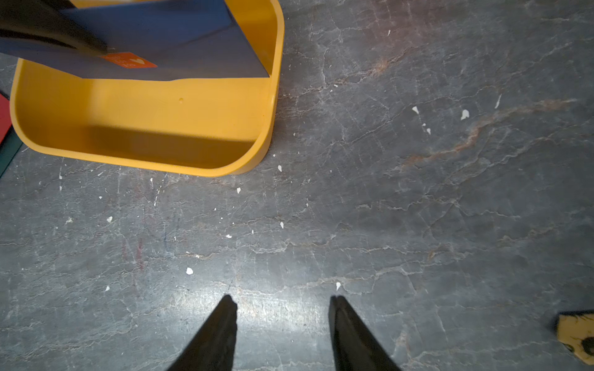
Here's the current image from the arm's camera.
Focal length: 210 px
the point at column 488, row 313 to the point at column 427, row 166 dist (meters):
0.139
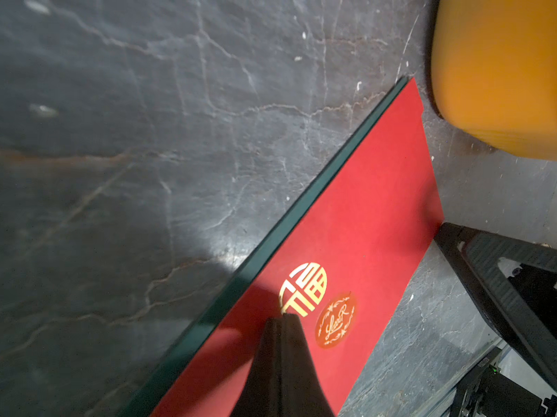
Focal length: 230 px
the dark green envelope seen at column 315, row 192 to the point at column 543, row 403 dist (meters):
0.471
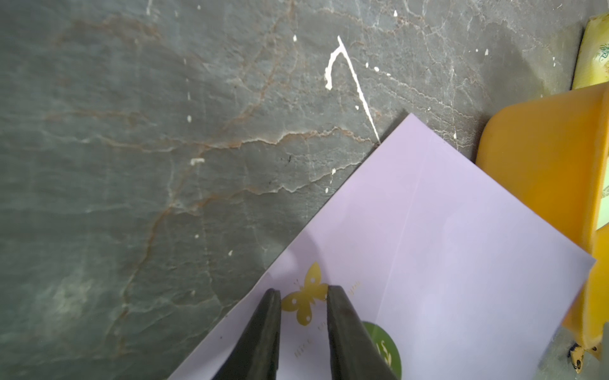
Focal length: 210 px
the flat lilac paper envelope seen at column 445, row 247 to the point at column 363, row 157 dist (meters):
0.080
